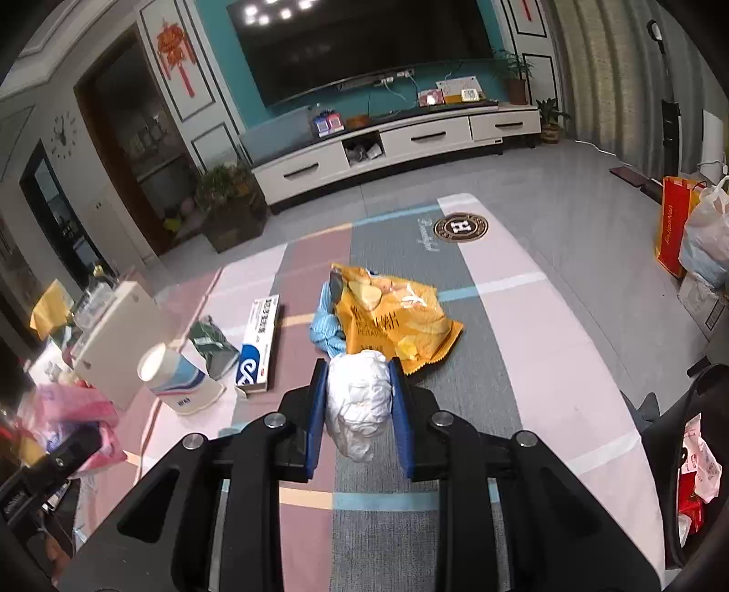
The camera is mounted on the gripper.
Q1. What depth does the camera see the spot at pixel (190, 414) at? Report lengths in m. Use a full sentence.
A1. Measured from the camera, the spot at pixel (190, 414) is 0.280 meters away.

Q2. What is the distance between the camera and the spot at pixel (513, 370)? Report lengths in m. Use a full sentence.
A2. The camera sees the spot at pixel (513, 370) at a depth of 0.218 meters.

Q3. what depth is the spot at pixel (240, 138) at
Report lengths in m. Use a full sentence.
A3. The depth at the spot at pixel (240, 138) is 1.534 meters.

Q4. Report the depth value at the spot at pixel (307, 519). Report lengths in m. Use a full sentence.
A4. The camera is separated from the spot at pixel (307, 519) by 0.173 meters.

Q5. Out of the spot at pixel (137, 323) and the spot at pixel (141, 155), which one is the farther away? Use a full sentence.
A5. Of the spot at pixel (137, 323) and the spot at pixel (141, 155), the more distant from the viewpoint is the spot at pixel (141, 155).

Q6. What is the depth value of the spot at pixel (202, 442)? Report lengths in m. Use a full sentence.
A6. The spot at pixel (202, 442) lies at roughly 0.065 meters from the camera.

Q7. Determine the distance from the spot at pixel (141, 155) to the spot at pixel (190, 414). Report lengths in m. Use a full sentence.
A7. The vector from the spot at pixel (141, 155) to the spot at pixel (190, 414) has a length of 3.429 meters.

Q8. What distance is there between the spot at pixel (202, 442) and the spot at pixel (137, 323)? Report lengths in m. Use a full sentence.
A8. Between the spot at pixel (202, 442) and the spot at pixel (137, 323), the distance is 0.421 meters.

